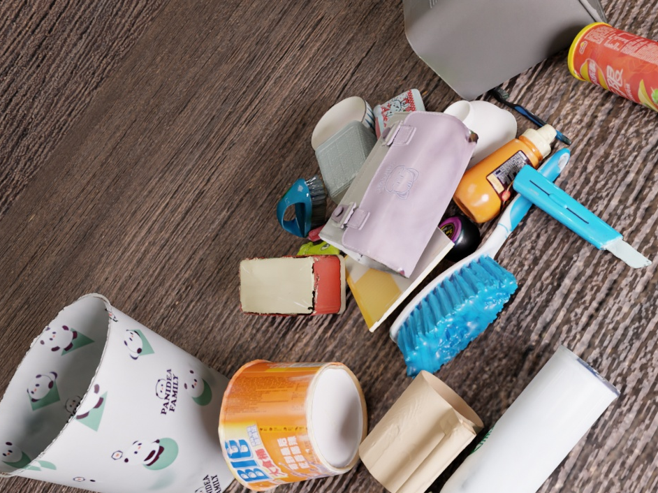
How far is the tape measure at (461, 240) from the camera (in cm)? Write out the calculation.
Edges: (452, 215), (462, 259)
Actual size parallel to the image plane ≈ 5.5 cm
Size in pixels = √((462 − 452)² + (259 − 215)²) = 45 px
Focal length ≈ 640 px
Depth = focal length × actual size / size in pixels = 640 × 5.5 / 45 = 78.2 cm
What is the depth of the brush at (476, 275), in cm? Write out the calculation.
Edges: (570, 153), (391, 339)
Actual size parallel to the image plane ≈ 29.7 cm
Size in pixels = √((570 − 391)² + (339 − 153)²) = 258 px
Depth = focal length × actual size / size in pixels = 640 × 29.7 / 258 = 73.7 cm
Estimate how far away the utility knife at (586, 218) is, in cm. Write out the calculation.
Edges: (516, 174), (642, 267)
Actual size parallel to the image plane ≈ 16.8 cm
Size in pixels = √((642 − 516)² + (267 − 174)²) = 157 px
Depth = focal length × actual size / size in pixels = 640 × 16.8 / 157 = 68.5 cm
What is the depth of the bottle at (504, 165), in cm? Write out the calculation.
Edges: (549, 124), (470, 218)
Actual size parallel to the image plane ≈ 15.1 cm
Size in pixels = √((549 − 470)² + (218 − 124)²) = 123 px
Depth = focal length × actual size / size in pixels = 640 × 15.1 / 123 = 78.6 cm
